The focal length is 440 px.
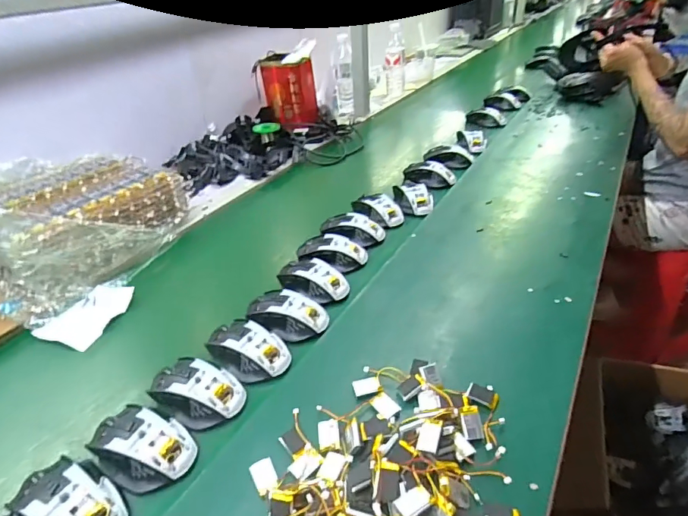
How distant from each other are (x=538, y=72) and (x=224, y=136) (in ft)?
4.834

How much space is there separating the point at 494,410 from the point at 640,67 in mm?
1135

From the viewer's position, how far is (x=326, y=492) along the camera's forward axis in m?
0.386

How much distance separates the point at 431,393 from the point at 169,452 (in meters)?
0.280

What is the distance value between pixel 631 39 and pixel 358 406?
49.19 inches

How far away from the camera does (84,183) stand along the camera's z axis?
818mm

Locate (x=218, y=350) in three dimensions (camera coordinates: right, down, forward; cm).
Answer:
(-16.0, 11.9, 56.9)

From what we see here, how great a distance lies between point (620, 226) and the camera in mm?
1279

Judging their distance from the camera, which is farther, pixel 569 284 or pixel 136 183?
pixel 136 183

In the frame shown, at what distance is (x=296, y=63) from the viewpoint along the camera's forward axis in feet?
3.974

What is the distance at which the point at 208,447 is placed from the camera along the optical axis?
0.468 m

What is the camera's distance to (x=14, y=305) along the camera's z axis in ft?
2.156

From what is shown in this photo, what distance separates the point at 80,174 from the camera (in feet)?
2.887

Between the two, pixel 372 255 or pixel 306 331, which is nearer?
pixel 306 331

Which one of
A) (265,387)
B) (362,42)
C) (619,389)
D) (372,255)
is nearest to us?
(265,387)

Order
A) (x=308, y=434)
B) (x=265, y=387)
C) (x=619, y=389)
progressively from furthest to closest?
(x=619, y=389), (x=265, y=387), (x=308, y=434)

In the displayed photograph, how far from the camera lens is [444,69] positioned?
215.7 centimetres

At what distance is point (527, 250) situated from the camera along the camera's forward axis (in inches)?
29.18

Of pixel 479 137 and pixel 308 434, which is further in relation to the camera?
pixel 479 137

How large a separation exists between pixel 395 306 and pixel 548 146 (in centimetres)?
75.5

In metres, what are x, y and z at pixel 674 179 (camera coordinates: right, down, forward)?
(0.886, -0.210, 1.189)

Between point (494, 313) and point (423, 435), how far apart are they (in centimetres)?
26.4

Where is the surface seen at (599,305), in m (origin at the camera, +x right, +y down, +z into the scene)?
(0.881, 0.163, 1.530)
